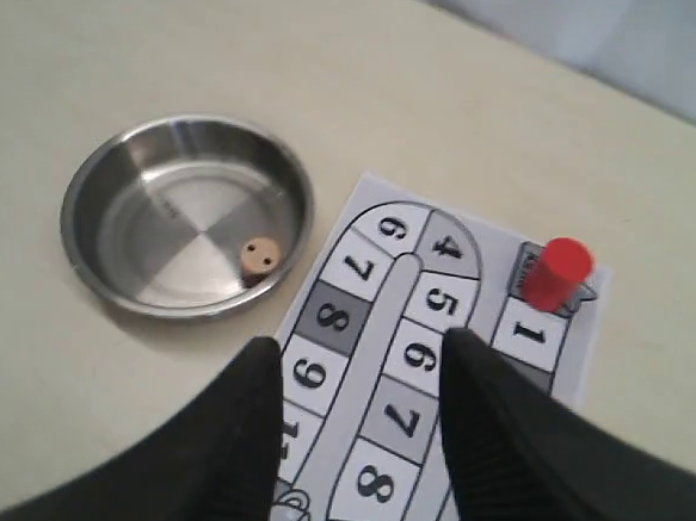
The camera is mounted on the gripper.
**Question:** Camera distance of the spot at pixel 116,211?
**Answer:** 45.4 cm

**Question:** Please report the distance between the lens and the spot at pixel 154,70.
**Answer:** 54.5 cm

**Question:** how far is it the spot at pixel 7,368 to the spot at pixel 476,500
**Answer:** 39.6 cm

